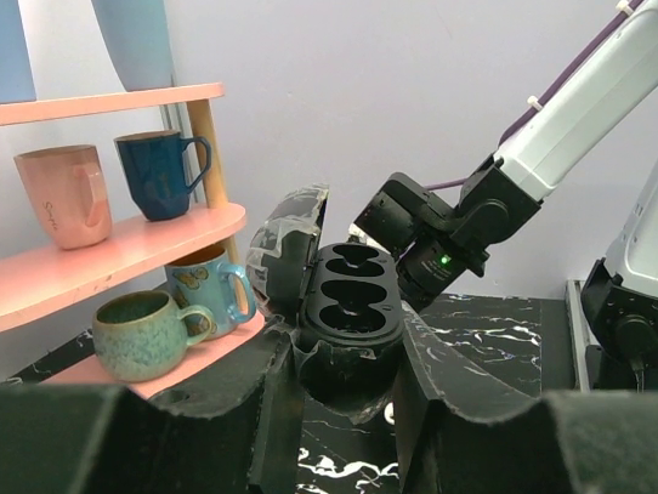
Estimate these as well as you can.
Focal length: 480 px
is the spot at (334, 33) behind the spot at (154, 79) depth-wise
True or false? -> true
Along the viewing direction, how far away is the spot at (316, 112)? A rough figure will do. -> The depth is 82 cm.
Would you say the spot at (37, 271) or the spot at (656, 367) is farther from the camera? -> The spot at (37, 271) is deeper.
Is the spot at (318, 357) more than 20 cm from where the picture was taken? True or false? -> false
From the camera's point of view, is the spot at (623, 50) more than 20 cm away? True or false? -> true
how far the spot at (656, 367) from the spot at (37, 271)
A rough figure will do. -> 63 cm
